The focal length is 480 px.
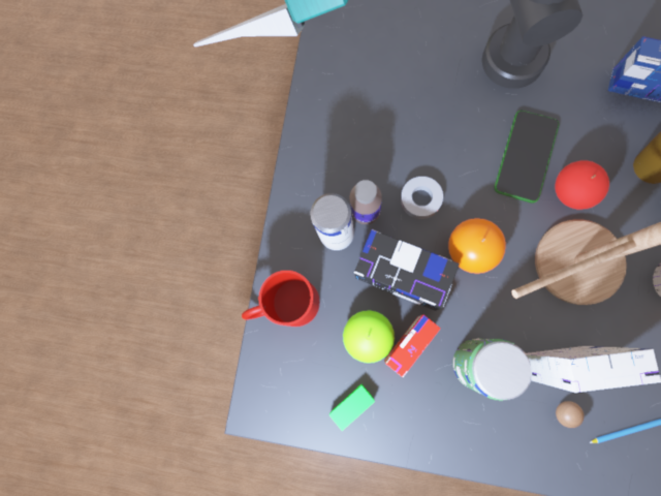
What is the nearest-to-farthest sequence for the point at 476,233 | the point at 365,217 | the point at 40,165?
the point at 476,233 → the point at 365,217 → the point at 40,165

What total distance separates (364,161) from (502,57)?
0.872 ft

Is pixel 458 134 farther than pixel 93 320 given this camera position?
No

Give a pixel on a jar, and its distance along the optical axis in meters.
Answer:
(493, 368), 0.569 meters

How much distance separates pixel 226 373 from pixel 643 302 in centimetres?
101.9

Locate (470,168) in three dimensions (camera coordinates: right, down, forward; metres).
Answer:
(0.219, -0.124, 0.756)

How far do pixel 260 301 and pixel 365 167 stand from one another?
0.277 metres

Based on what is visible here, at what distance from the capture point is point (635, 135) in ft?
2.447

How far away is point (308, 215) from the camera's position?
30.03 inches

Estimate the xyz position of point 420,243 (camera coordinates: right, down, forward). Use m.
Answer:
(0.139, -0.007, 0.741)

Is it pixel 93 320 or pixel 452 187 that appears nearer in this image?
pixel 452 187

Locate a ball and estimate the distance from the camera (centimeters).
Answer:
(569,414), 65.0 centimeters

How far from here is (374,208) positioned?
679 millimetres

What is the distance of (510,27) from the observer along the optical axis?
2.284ft

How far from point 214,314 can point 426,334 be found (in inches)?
34.26

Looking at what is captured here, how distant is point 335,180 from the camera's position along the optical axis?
770 millimetres

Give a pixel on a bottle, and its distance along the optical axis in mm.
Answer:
(366, 202), 656 mm

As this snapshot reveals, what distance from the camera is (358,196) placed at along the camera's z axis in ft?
2.148

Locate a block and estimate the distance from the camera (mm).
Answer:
[351,407], 677 mm

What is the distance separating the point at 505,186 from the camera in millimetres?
739

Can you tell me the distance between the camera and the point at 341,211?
621mm
